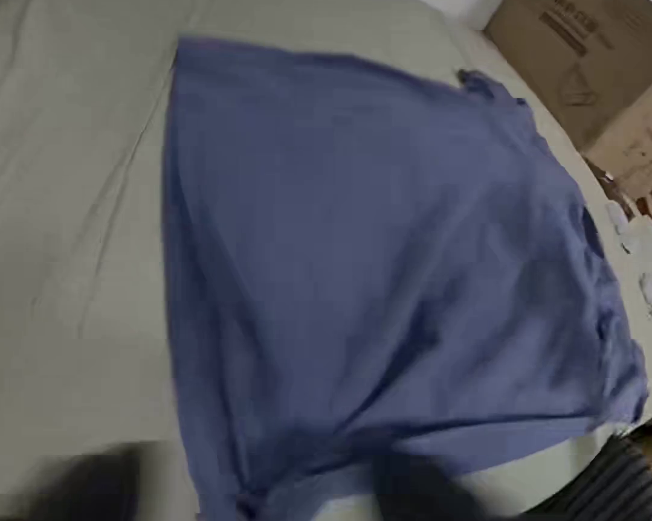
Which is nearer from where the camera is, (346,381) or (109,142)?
(346,381)

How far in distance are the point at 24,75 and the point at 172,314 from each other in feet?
1.041

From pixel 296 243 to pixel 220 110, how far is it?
146 millimetres

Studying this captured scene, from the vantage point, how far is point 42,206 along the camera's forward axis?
177 millimetres

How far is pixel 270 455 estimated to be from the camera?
161 millimetres

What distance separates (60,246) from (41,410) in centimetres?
10.3

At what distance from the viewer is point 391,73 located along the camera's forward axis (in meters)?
0.416

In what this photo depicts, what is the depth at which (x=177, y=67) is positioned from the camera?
289mm

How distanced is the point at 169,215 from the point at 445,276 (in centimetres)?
20.9

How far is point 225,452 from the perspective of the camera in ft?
0.504

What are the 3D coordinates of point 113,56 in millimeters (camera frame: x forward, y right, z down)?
(275, -207, -226)

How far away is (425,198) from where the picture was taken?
0.307m

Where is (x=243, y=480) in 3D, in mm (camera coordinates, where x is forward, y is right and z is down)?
(149, -39, 114)

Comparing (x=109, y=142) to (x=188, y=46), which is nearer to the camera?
(x=109, y=142)

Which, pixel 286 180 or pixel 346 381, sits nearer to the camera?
pixel 346 381

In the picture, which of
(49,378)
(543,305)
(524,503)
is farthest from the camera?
(543,305)

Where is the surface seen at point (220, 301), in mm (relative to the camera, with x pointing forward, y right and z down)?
(191, -61, 23)

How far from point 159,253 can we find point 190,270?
23 millimetres

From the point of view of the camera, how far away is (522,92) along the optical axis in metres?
0.738

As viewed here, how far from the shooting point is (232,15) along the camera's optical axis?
15.36 inches

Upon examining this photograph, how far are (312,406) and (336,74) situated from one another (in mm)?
356

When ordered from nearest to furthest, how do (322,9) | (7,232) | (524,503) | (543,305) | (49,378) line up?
(49,378) < (7,232) < (524,503) < (543,305) < (322,9)

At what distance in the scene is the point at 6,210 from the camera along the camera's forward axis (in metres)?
0.164
